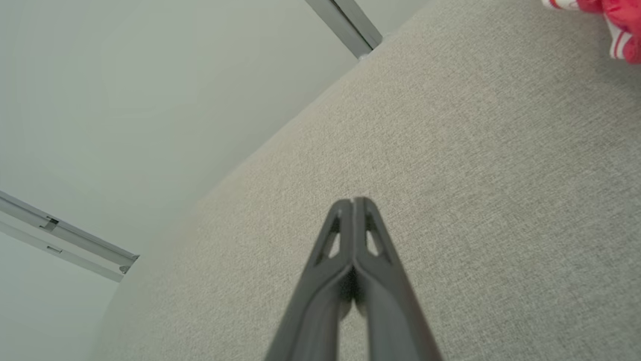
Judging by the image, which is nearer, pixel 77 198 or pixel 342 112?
pixel 342 112

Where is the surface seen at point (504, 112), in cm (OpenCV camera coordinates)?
(11.9, -4.4, 23.2)

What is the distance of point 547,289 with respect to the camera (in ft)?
0.54

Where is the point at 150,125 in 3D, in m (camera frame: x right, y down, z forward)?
(-0.414, -0.134, 0.918)

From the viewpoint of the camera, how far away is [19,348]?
86.8 cm

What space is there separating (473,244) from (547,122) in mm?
84

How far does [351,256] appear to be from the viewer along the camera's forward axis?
82mm

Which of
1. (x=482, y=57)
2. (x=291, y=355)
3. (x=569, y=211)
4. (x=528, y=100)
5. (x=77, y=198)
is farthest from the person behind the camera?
(x=77, y=198)

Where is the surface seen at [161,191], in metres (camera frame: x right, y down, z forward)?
(-0.447, 0.031, 1.058)

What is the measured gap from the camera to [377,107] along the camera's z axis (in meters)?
0.35

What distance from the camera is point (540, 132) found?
207 millimetres

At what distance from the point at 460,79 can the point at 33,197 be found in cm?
120.5

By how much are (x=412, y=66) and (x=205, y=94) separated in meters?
0.64

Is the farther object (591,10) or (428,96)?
(428,96)

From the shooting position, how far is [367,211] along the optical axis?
0.322ft

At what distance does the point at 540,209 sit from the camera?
18.5 cm

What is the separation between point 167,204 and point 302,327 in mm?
1115

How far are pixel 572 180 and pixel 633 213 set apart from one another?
3.1cm

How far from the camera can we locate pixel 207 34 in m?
0.78

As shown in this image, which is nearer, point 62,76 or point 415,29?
point 415,29

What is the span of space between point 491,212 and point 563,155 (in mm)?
48

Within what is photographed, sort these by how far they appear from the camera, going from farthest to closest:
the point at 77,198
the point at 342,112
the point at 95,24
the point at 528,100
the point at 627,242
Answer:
the point at 77,198 > the point at 95,24 > the point at 342,112 > the point at 528,100 > the point at 627,242

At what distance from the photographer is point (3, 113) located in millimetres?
877
